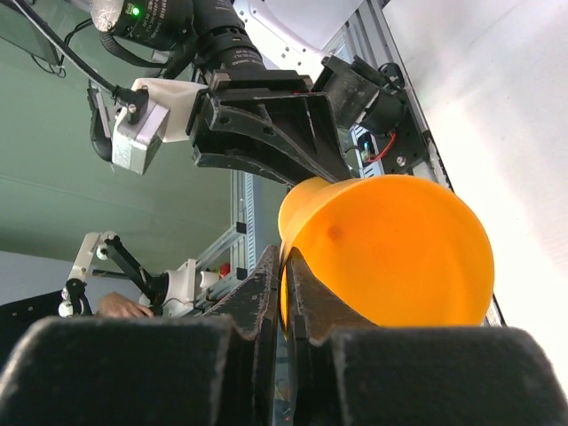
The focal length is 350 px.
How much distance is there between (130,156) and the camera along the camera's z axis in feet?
0.773

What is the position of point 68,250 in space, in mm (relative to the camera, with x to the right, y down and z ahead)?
(-1071, 186, 1686)

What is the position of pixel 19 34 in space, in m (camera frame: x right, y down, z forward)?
(-0.481, -0.322, 0.619)

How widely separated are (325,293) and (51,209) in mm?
1725

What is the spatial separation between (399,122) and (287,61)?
18.7 cm

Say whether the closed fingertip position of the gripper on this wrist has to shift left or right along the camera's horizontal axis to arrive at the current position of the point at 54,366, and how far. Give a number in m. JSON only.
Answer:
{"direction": "left", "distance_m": 0.019}

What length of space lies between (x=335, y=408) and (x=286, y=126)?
24.7 cm

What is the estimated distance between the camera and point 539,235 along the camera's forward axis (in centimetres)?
34.2

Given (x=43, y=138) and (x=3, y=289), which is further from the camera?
(x=3, y=289)

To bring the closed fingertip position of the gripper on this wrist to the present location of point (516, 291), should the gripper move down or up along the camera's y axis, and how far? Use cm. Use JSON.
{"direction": "down", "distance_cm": 6.3}

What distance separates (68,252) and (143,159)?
1769 millimetres

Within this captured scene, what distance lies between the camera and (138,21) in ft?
0.790

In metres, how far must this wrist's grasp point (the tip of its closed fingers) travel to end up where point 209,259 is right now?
0.866

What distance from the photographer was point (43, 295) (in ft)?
3.431

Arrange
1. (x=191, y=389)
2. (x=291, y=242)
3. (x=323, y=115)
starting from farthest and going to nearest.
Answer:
(x=323, y=115), (x=291, y=242), (x=191, y=389)

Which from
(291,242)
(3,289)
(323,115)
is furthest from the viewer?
(3,289)

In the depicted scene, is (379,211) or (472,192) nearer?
(379,211)

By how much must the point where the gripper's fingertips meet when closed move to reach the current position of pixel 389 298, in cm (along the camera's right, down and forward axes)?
(5.3, 2.6, 2.5)

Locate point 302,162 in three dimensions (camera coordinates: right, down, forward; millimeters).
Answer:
(12, -38, 264)

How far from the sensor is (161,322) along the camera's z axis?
0.113 feet

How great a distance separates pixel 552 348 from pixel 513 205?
143 mm

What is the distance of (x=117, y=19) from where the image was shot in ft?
0.762

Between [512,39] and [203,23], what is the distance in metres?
0.373

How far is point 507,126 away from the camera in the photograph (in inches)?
15.54

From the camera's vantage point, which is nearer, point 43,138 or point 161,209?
point 43,138

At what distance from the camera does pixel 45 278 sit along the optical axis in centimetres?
158.8

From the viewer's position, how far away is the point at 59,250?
5.486 feet
